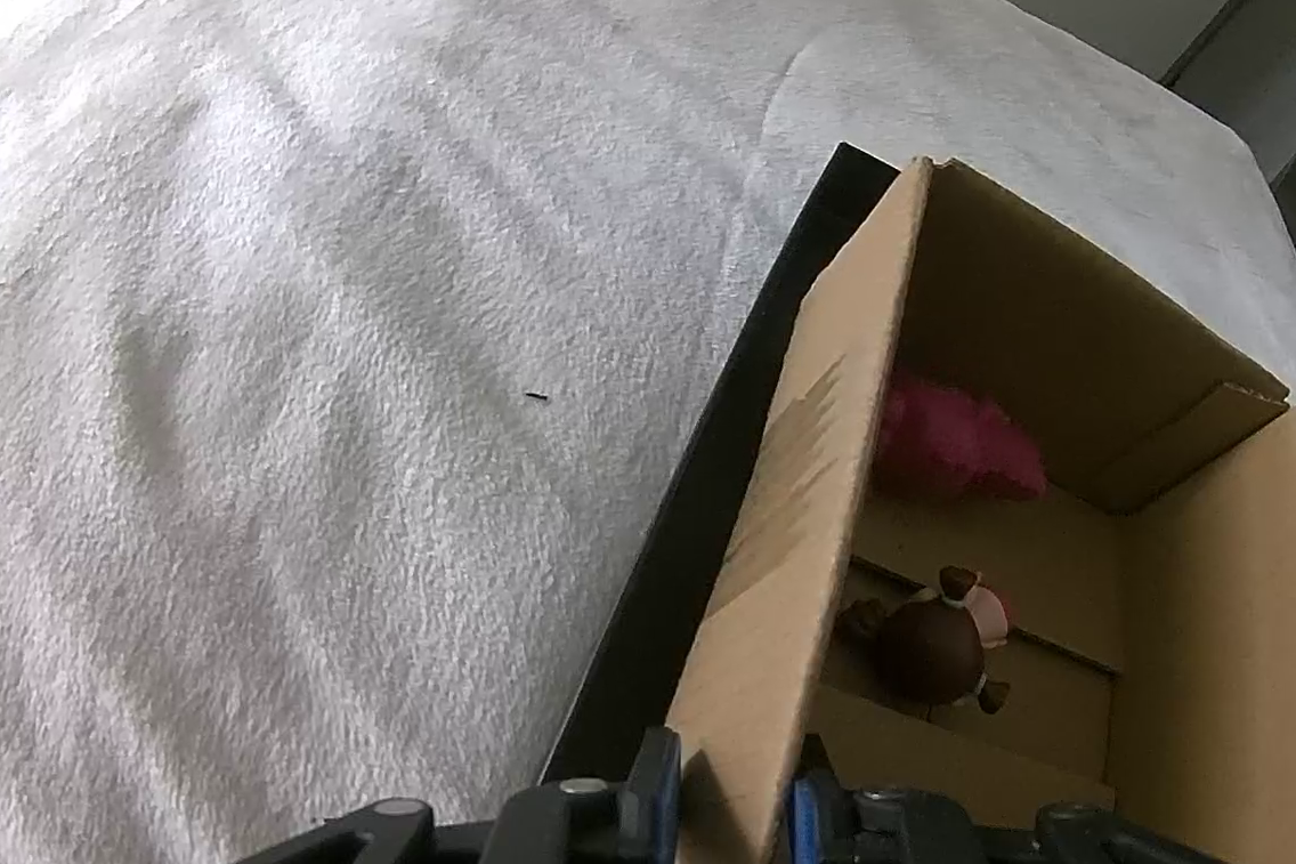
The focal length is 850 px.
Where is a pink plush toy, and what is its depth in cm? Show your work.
Position in the image: (946, 443)
Edges: (956, 496), (974, 397)
Size in pixels = sqrt((974 - 956)^2 + (496 - 397)^2) = 101 px
True size: about 3.1 cm
Distance = focal length * true size / size in pixels = 850 * 3.1 / 101 = 26.1 cm
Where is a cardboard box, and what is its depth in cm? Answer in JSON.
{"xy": [1167, 654], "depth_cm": 24.9}
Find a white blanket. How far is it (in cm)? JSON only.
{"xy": [248, 154], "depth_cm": 25.1}
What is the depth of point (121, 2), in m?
0.272
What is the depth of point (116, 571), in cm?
17.9
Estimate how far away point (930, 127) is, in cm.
40.0
